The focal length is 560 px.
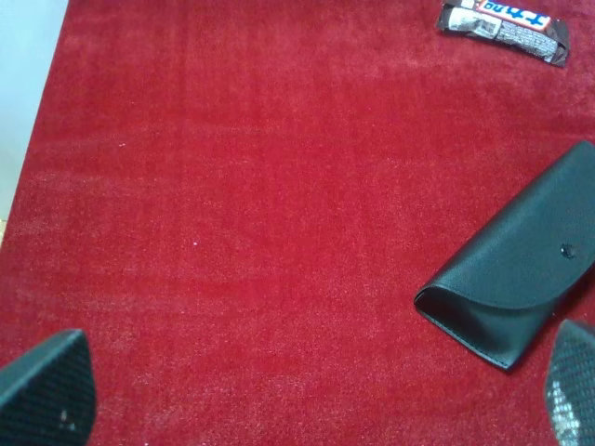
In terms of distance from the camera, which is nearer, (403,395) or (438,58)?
(403,395)

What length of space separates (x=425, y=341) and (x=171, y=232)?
193 millimetres

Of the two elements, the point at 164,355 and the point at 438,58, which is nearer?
the point at 164,355

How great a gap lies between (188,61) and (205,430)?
329 mm

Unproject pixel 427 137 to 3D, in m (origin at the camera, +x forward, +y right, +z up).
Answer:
(0.469, 0.108, 0.065)

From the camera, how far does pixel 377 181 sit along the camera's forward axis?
443 mm

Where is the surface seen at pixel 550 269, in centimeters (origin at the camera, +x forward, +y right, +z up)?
(36.9, 16.5, -3.4)

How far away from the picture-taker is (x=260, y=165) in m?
0.451

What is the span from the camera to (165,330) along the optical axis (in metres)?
0.368

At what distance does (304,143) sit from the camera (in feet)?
1.525

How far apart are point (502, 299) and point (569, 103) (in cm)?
22.7

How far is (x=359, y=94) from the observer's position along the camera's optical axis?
498 mm

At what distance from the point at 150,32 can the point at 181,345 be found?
1.050ft

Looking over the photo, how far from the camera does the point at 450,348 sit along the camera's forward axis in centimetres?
36.4

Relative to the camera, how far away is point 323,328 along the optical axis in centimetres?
37.1

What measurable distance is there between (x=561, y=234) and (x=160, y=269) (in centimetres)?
27.4

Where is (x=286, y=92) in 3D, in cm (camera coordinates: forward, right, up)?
(49.9, -0.8, 11.0)

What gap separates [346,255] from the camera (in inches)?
15.91

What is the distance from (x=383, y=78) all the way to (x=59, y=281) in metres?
0.317

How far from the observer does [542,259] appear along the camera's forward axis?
14.70 inches

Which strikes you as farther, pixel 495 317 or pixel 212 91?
pixel 212 91
